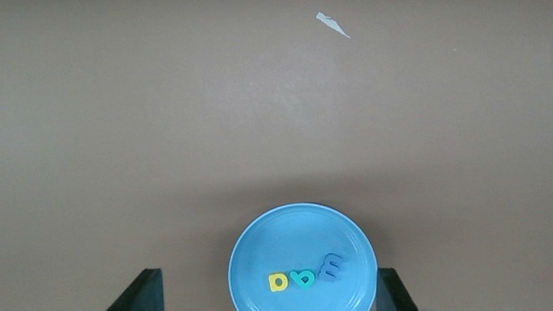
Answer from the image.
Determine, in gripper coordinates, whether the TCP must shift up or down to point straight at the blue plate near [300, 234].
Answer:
Down.
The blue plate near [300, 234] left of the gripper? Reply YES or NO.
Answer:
NO.
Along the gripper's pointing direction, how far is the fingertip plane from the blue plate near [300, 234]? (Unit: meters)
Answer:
~0.322 meters.
